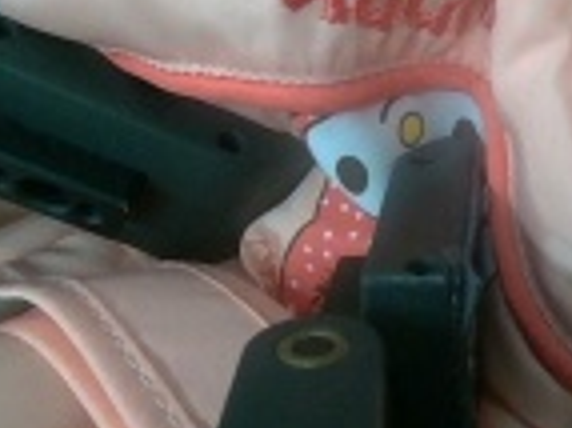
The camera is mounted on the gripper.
depth at the spot at pixel (478,358) - 3.3 in
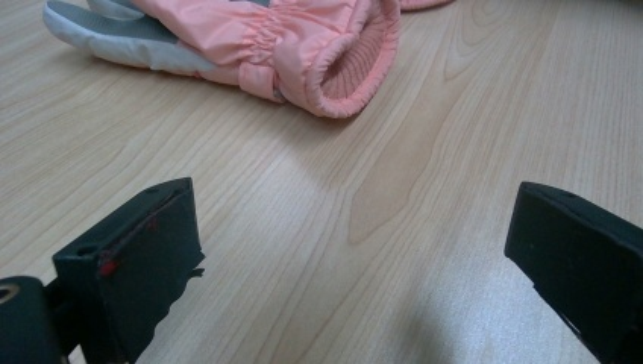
depth at the grey-palmed glove at (250,46) - 6.6 in
